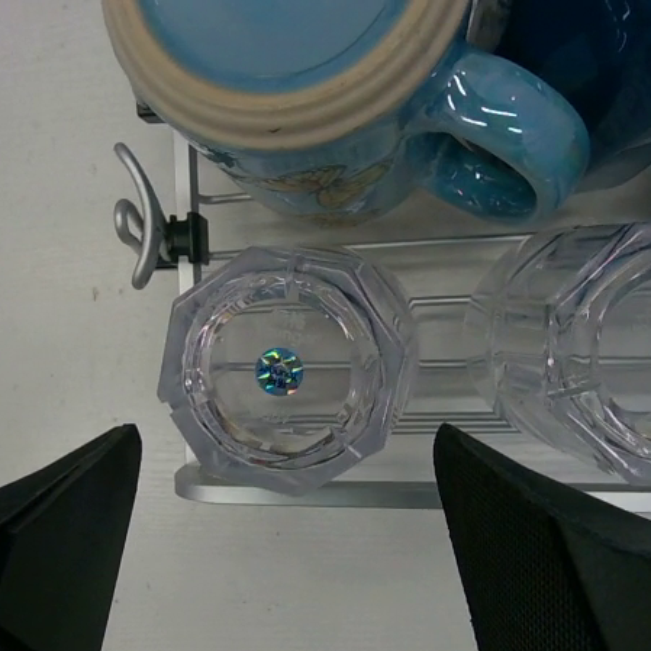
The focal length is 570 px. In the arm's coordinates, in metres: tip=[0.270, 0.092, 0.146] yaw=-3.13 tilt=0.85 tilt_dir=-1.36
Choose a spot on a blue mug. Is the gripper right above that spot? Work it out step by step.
Blue mug: at (332, 108)
Going straight down, the gripper lands at: (284, 425)
Error right in the picture ≈ 0.017 m
Error up in the picture ≈ 0.071 m
Picture right, in the arm's axes = (cos(yaw), sin(yaw)) = (cos(-3.13), sin(-3.13)) = (-1.000, -0.012)
Picture up, in the arm's axes = (-sin(yaw), cos(yaw)) = (0.012, -1.000)
Move = error right × picture right + error up × picture up = 0.017 × (-1.000, -0.012) + 0.071 × (0.012, -1.000) = (-0.016, -0.071) m
Target = tip + move = (0.270, 0.092) + (-0.016, -0.071) = (0.254, 0.021) m
Distance to move = √((-0.016)² + (-0.071)²) = 0.073 m
Lined up (within 0.02 m)? 0.073 ≥ 0.02, so no
